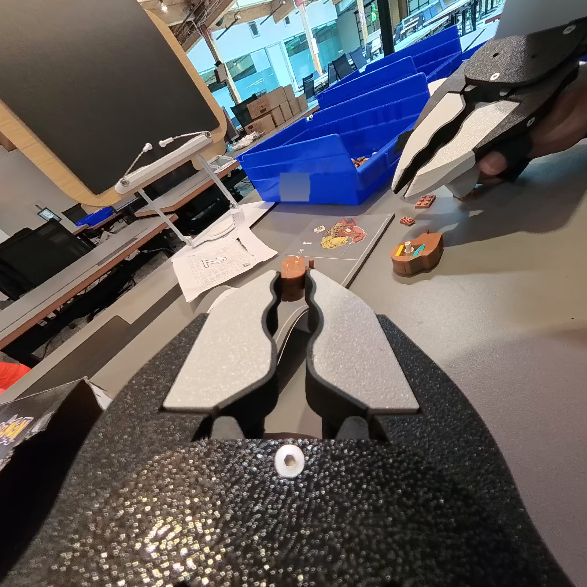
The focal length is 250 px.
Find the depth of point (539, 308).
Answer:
~163mm
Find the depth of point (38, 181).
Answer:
~4958mm
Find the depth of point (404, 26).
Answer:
~4491mm
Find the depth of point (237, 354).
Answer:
~77mm
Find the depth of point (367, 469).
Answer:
~48mm
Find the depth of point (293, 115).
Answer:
~2488mm
